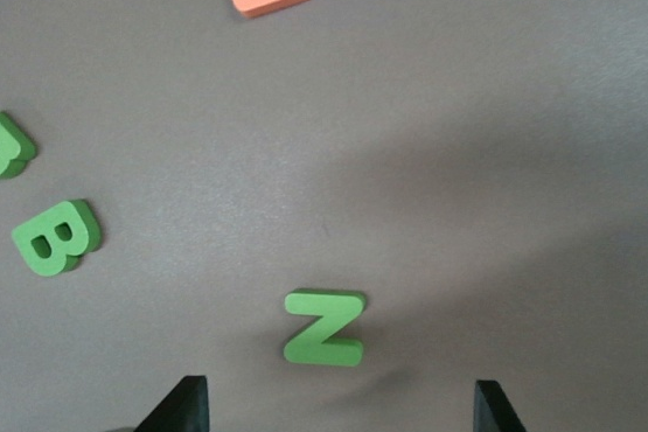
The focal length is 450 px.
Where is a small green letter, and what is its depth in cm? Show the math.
Location: (51, 242)
Opposite edges: (23, 259), (95, 219)
Apparent size = sqrt((95 - 23)^2 + (259 - 219)^2) = 82 px
Real size ≈ 3.4 cm
Distance from the camera = focal length * real size / apparent size = 450 * 3.4 / 82 = 18.7 cm
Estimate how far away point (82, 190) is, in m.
0.19
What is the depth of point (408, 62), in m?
0.18
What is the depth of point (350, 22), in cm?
17.7
